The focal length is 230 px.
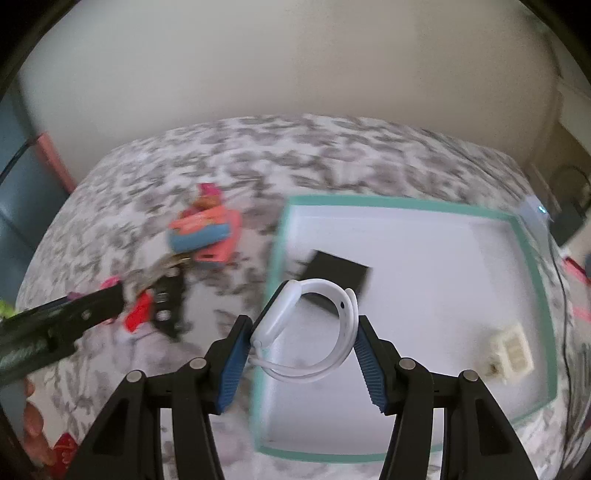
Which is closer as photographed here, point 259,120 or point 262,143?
point 262,143

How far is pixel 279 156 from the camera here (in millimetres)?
321

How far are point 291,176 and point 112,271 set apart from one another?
0.291m

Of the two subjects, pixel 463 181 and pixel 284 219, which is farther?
pixel 463 181

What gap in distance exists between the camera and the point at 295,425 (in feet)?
0.470

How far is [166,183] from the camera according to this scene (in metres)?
0.318

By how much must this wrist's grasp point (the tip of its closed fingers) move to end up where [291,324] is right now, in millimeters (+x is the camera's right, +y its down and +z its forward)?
(-7, 18, 58)

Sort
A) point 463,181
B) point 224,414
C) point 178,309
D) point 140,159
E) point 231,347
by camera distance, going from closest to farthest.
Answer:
point 231,347
point 224,414
point 178,309
point 463,181
point 140,159

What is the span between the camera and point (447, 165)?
0.932 feet

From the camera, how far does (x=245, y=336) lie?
10.3cm

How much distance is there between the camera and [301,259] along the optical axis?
22.0 cm

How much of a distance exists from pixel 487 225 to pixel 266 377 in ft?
0.971

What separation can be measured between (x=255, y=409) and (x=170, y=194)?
32.9 centimetres

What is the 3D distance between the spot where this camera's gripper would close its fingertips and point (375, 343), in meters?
0.050

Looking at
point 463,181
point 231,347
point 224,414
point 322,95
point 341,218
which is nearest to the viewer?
point 231,347

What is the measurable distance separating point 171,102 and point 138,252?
1.595ft

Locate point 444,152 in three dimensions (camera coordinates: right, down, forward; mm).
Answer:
(252, -187, 304)

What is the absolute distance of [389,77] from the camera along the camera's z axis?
1.044 ft

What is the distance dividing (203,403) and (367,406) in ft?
0.444

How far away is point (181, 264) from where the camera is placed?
0.215 m

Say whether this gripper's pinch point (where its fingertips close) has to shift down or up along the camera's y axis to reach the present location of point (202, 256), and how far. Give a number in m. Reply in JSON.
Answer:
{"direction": "up", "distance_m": 0.041}

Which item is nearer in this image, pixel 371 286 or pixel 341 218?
pixel 371 286

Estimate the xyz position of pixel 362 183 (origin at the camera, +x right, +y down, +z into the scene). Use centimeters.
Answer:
(8.0, -9.8, 27.1)

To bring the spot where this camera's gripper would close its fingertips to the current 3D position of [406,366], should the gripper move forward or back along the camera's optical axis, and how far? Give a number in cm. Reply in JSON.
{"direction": "back", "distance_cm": 5.5}

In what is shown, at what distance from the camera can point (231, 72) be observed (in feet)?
1.219

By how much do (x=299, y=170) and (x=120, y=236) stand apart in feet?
0.974

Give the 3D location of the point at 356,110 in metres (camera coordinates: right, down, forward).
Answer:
(0.122, -0.321, 0.401)
